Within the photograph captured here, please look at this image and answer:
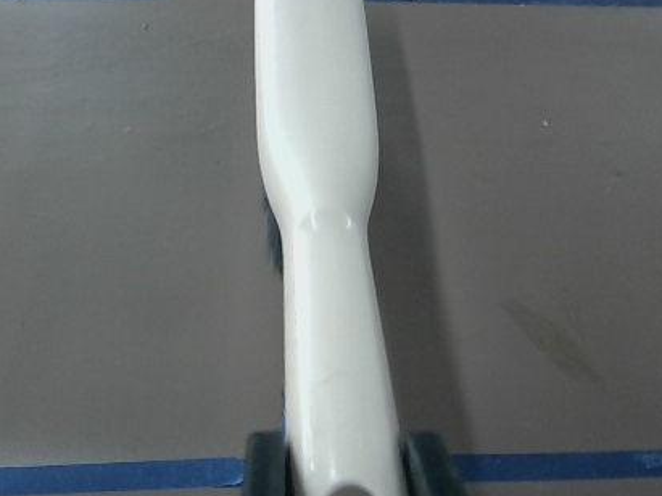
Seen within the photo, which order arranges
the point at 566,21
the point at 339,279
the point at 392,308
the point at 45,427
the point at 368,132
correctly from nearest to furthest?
the point at 339,279 < the point at 368,132 < the point at 45,427 < the point at 392,308 < the point at 566,21

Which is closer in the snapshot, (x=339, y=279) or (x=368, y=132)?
(x=339, y=279)

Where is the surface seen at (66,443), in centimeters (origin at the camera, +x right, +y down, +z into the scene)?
(-9.8, 7.2, 27.5)

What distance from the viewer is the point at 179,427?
0.281 meters

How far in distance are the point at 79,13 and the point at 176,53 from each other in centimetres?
5.5

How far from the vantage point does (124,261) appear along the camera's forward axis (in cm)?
30.8

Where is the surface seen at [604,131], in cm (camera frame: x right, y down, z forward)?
(13.0, -5.6, 36.3)

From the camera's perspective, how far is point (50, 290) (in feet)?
0.982

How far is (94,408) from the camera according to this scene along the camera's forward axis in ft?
0.922

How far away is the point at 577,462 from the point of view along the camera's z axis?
0.958 ft

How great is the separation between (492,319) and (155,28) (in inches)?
8.37

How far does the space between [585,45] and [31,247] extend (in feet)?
0.938

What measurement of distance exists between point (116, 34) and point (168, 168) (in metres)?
0.083

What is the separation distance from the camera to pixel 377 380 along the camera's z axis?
16.1cm

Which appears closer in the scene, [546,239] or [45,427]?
[45,427]

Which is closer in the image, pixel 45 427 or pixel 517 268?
pixel 45 427

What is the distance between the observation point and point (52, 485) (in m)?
0.268

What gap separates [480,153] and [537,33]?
8.4cm

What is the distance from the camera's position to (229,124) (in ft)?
1.125

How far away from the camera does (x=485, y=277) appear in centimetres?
32.2

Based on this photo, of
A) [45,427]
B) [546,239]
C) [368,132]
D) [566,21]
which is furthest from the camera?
[566,21]

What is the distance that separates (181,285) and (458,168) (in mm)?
137

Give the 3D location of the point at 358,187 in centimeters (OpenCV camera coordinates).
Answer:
(0.8, -1.7, 20.8)
